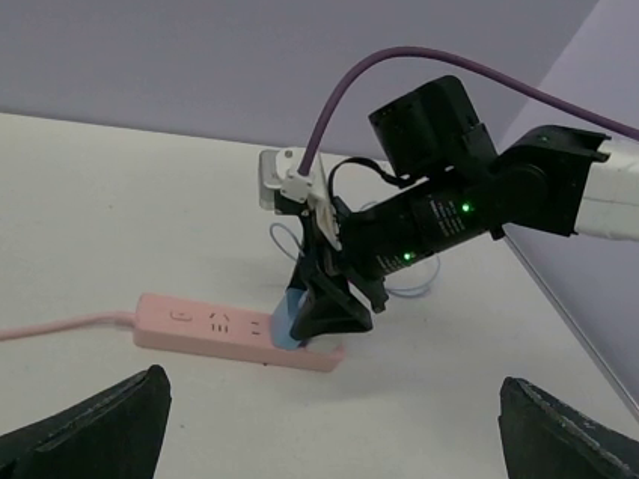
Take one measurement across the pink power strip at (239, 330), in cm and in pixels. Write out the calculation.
Real span ≈ 5.0 cm
Endpoints: (235, 359), (243, 308)
Span in the image = √((243 − 235)² + (359 − 308)²) = 52 px
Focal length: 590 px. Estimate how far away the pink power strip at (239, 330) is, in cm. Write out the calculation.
Distance = focal length × real span ÷ span in the image = 590 × 5.0 ÷ 52 = 56.7 cm
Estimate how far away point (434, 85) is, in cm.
42.4
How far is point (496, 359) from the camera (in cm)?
75.4
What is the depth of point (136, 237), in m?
0.62
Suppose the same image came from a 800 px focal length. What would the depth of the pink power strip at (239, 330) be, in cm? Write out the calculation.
Distance = focal length × real span ÷ span in the image = 800 × 5.0 ÷ 52 = 76.9 cm
